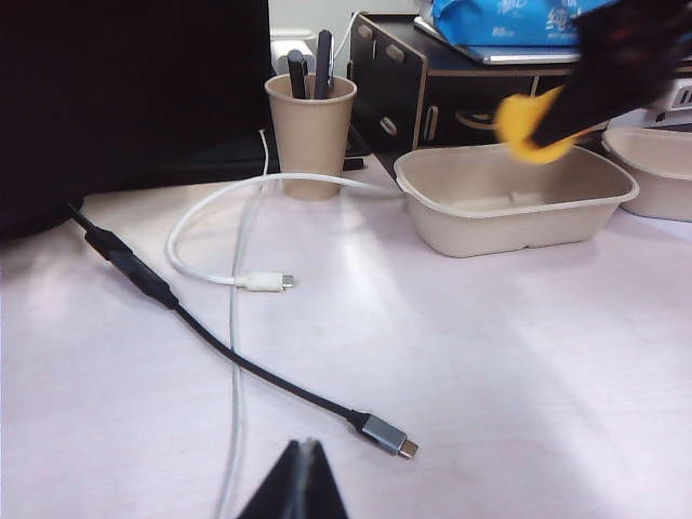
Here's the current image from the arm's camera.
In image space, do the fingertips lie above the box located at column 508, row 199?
no
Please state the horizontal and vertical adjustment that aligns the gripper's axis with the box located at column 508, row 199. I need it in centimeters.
right 14.7 cm, then down 9.0 cm
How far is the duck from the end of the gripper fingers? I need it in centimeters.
28.4 cm
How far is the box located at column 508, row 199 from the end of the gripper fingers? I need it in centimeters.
39.8 cm
